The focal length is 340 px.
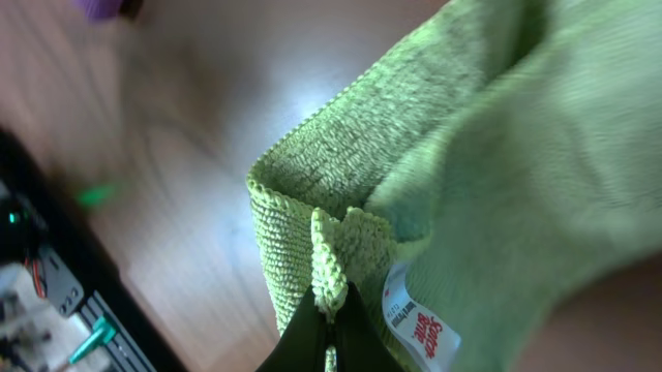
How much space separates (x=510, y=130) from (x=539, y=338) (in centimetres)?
11.6

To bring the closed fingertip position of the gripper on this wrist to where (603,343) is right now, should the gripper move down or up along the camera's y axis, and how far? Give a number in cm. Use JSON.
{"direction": "down", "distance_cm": 4.7}

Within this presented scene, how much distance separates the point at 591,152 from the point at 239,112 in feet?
0.65

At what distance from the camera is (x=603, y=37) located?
0.14 metres

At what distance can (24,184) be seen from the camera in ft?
1.08

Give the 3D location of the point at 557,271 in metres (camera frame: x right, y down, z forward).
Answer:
(0.124, 0.047, 0.181)

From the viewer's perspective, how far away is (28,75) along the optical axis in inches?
12.00

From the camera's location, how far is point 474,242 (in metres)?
0.19

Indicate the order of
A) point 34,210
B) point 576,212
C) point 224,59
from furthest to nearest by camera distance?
point 34,210
point 224,59
point 576,212

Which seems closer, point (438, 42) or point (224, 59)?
point (438, 42)

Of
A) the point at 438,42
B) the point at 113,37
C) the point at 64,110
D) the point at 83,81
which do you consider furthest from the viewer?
the point at 64,110

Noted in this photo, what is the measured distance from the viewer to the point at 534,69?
0.15 meters

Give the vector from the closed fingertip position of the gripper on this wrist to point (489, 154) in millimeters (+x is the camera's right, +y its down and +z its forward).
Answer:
(84, -50, 78)

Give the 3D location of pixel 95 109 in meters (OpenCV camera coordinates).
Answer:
(-0.196, -0.064, 0.280)

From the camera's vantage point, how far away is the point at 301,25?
190 mm

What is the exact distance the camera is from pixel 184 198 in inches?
10.44

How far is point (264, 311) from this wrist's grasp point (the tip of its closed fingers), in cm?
18.8

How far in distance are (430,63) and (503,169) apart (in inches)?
2.73

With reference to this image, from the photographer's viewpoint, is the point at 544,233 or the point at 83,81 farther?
the point at 83,81

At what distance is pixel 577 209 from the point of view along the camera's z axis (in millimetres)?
167

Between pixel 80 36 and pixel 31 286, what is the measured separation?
0.26 m

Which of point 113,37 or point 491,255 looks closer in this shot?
point 491,255

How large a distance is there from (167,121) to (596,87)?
26.2 centimetres

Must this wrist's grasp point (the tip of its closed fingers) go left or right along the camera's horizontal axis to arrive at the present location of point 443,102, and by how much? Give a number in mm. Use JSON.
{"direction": "right", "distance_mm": 56}

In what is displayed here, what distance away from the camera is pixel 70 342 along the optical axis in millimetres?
356

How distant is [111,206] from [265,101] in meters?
0.20

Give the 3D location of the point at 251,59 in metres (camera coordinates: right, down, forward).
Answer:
(-0.047, -0.078, 0.209)
